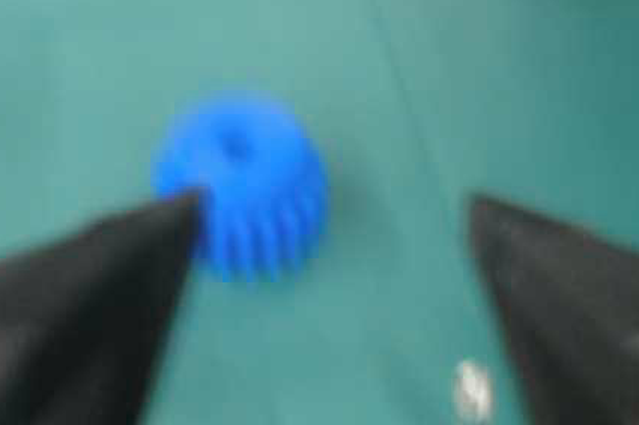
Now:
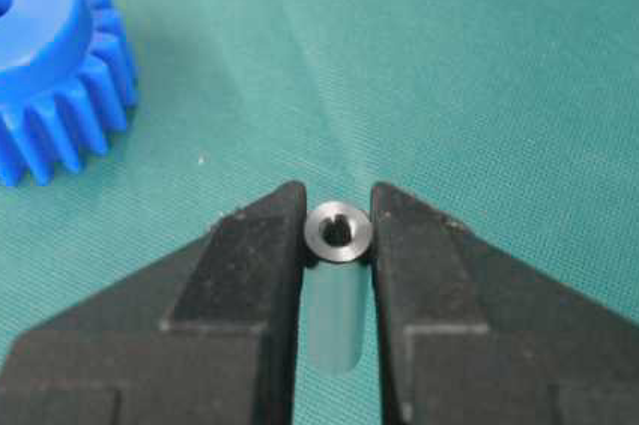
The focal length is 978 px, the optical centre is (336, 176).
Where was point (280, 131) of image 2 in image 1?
[432, 267]
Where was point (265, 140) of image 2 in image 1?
[420, 272]
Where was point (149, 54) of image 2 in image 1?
[335, 199]
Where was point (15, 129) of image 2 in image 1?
[246, 237]
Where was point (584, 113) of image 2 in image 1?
out of view
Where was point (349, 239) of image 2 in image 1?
moved
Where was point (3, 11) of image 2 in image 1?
[244, 152]
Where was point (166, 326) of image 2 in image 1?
on the gripper
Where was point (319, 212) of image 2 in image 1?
moved
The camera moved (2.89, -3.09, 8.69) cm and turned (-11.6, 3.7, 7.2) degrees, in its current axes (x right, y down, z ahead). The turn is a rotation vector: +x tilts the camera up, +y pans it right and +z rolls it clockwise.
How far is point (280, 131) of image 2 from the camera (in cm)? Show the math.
In image 1: (432, 267)
Lens distortion: small
With the camera's turn undone = (432, 267) rotated by (11.6, -3.7, -7.2) degrees = (367, 60)
Disparity in x = 367 - 280 = 87 px
Pixels from centre = 367 - 336 = 31 px
Depth = (focal length × move right - pixels from centre × move ahead) / disparity = (978 × 2.89 - 31 × 8.69) / 87 = (2826.42 - 269.39) / 87 = 2557.03 / 87 = 29.4 cm
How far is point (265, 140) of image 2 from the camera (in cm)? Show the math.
In image 1: (420, 272)
Lens distortion: small
With the camera's turn undone = (420, 272) rotated by (11.6, -3.7, -7.2) degrees = (356, 66)
Disparity in x = 356 - 265 = 91 px
Pixels from centre = 356 - 336 = 20 px
Depth = (focal length × move right - pixels from centre × move ahead) / disparity = (978 × 2.89 - 20 × 8.69) / 91 = (2826.42 - 173.8) / 91 = 2652.62 / 91 = 29.1 cm
